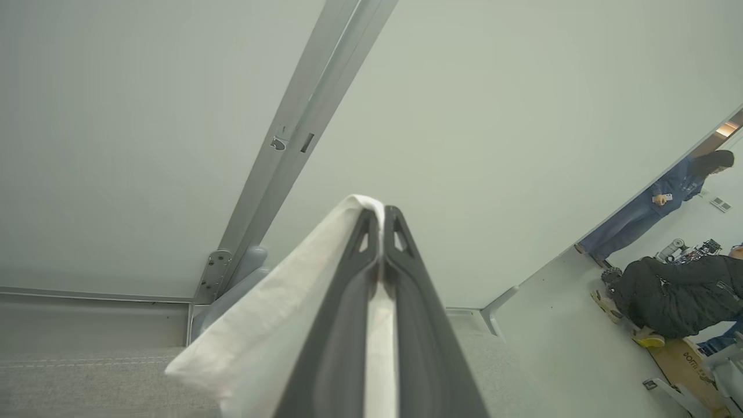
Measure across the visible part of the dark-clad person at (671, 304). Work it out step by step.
Actual size ~ 53.0 cm
Opposite edges: (666, 264), (676, 337)
Size in the image = sqrt((676 - 666)**2 + (337 - 264)**2) = 74 px
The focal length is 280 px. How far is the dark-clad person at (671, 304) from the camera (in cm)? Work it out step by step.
Distance = focal length * actual size / size in the image = 280 * 53.0 / 74 = 200.5 cm
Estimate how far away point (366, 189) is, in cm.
52.8
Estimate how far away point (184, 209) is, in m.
0.432
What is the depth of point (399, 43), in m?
0.372
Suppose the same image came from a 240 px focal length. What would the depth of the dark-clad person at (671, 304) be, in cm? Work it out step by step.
Distance = focal length * actual size / size in the image = 240 * 53.0 / 74 = 171.9 cm
